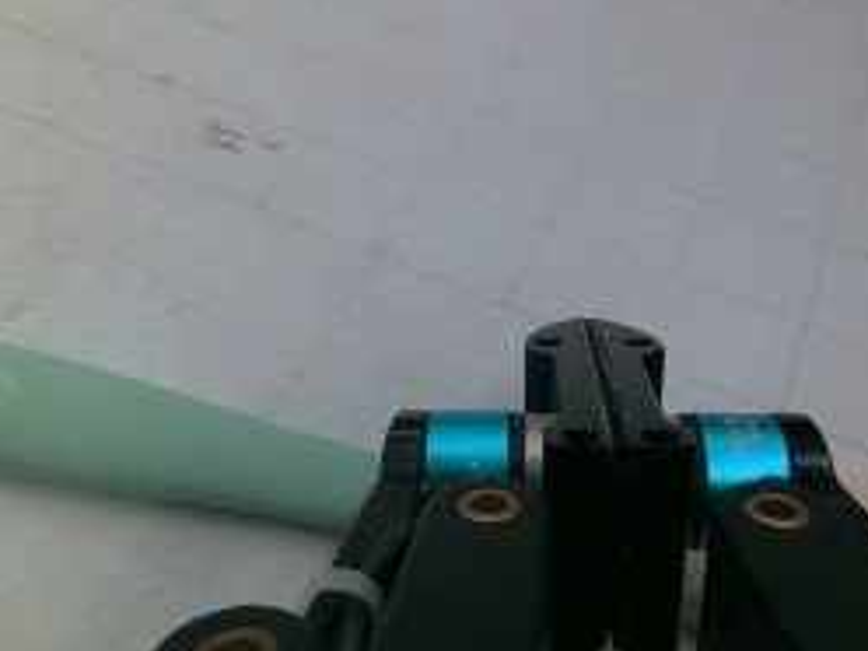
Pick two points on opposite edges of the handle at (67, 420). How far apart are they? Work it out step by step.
Physical size: about 1.7 cm
Edge pixels: (53, 482), (80, 366)
Size in pixels = sqrt((80 - 53)^2 + (482 - 366)^2) = 119 px
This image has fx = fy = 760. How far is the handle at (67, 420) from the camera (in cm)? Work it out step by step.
Distance from the camera = focal length * physical size / size in pixels = 760 * 1.7 / 119 = 10.9 cm
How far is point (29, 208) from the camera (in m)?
0.132
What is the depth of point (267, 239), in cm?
13.2
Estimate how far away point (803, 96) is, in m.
0.163
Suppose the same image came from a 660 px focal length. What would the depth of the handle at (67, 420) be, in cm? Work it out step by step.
Distance from the camera = focal length * physical size / size in pixels = 660 * 1.7 / 119 = 9.4 cm
